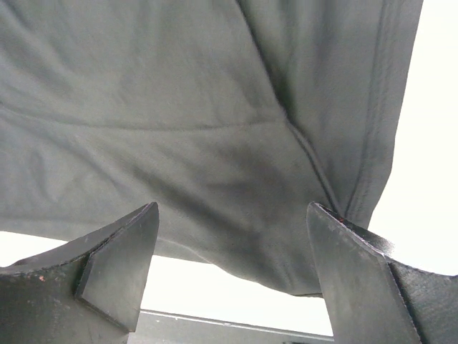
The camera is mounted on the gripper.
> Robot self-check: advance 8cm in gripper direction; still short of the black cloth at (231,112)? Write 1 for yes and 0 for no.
0
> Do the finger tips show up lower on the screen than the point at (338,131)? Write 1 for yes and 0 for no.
1
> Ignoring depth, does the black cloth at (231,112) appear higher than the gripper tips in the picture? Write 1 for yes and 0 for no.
1
